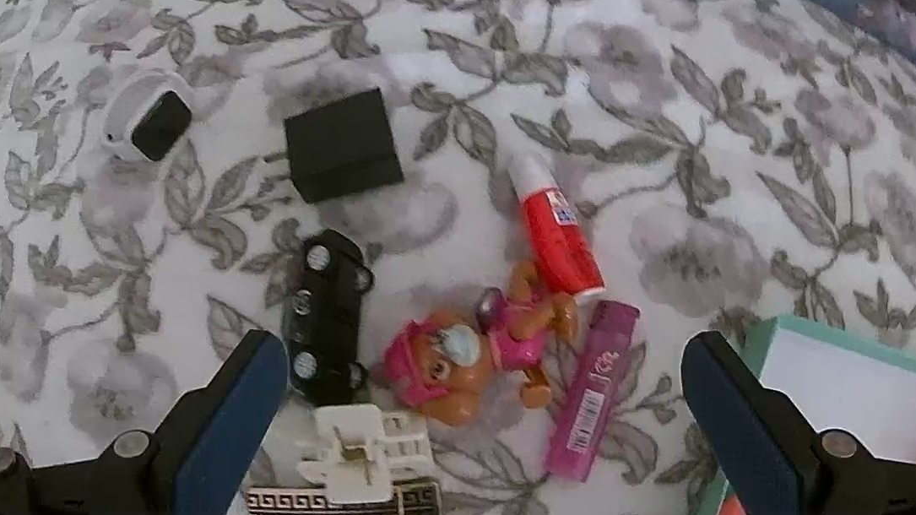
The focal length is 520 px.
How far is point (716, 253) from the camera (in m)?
0.242
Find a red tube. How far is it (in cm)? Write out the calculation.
Location: (560, 247)
Endpoints: (529, 239), (576, 218)
Apparent span = √((576 - 529)² + (239 - 218)²) = 51 px
Real span ≈ 2.3 cm
Depth = focal length × real span / apparent span = 520 × 2.3 / 51 = 23.5 cm
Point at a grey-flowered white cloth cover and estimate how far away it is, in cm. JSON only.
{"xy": [62, 297], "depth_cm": 21.2}
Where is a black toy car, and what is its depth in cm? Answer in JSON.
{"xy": [330, 278], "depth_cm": 20.1}
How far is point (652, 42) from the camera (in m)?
0.304
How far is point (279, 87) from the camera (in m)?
0.272
